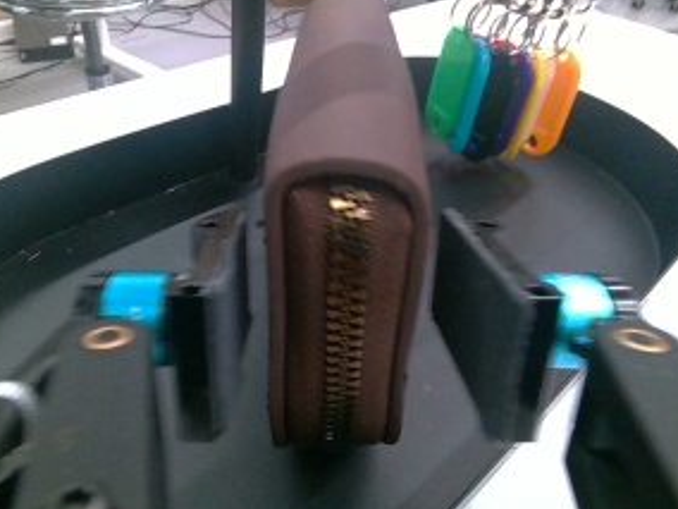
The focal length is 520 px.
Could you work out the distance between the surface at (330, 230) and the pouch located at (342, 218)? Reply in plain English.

Straight-line distance, the surface at (330, 230) to the pouch located at (342, 218): 0.003 metres.

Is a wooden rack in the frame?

No.

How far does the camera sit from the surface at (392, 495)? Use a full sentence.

As far as I can tell, the surface at (392, 495) is 0.129 metres from the camera.

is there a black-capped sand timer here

No.

